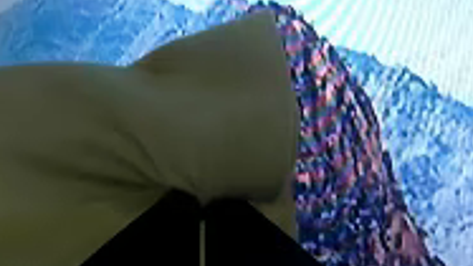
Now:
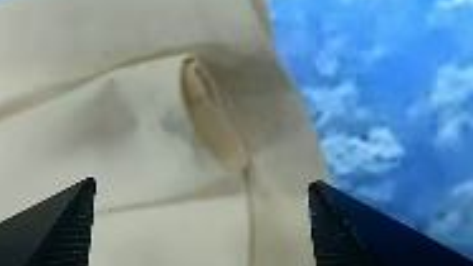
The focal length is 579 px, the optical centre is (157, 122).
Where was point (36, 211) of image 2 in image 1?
on the gripper
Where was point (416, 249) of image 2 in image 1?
on the gripper
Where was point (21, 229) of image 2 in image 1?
on the gripper
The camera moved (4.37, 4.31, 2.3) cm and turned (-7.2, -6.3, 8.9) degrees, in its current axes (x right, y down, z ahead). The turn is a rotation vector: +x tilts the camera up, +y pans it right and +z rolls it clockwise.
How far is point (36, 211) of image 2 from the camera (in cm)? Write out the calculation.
Same point in image 1: it moves with the camera, so can't triangulate
Depth ≈ 14.3 cm
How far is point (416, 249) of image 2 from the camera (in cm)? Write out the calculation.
Same point in image 1: it moves with the camera, so can't triangulate
Depth ≈ 12.6 cm
